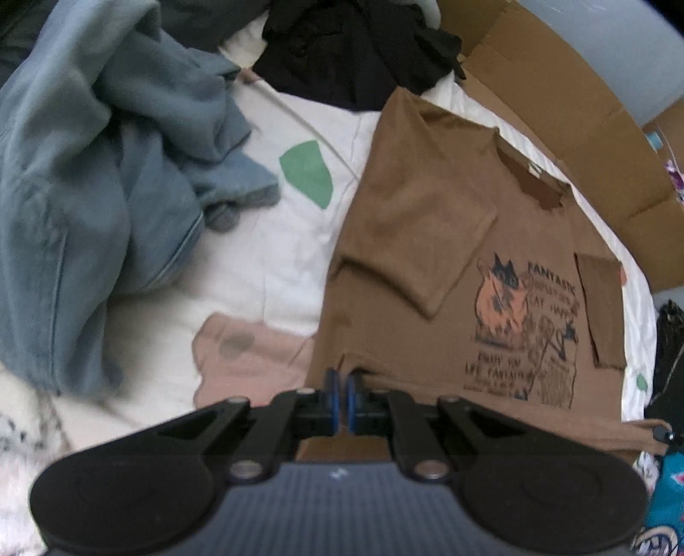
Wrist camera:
Estimate depth: the black garment at (354, 51). -> 29.8 cm
Estimate the distance between the camera and the white bedsheet at (273, 239). -> 27.1 cm
Which is closest to the camera between point (194, 183) and the brown T-shirt at (410, 205)? -> point (194, 183)
Point (597, 262): more than 30 cm from the lens or not? -> yes
